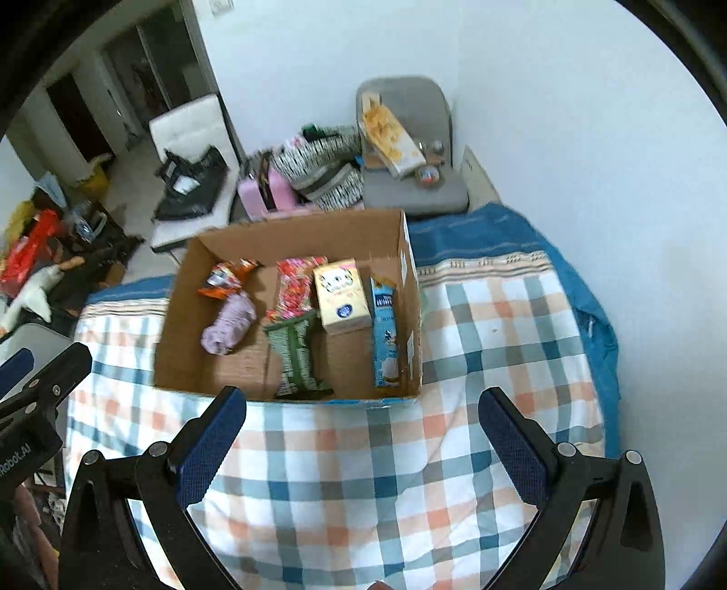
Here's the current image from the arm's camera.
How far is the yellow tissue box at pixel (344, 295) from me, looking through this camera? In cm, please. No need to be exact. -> Around 36 centimeters.
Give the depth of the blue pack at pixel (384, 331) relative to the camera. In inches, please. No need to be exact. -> Around 14 inches.
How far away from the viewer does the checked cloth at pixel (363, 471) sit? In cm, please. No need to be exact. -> Around 31 centimeters.
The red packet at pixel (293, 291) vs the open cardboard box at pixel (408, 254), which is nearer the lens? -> The open cardboard box.
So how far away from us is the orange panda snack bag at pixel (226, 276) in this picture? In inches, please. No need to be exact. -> Around 15 inches.
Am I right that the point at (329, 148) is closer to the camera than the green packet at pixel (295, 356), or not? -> Nope.
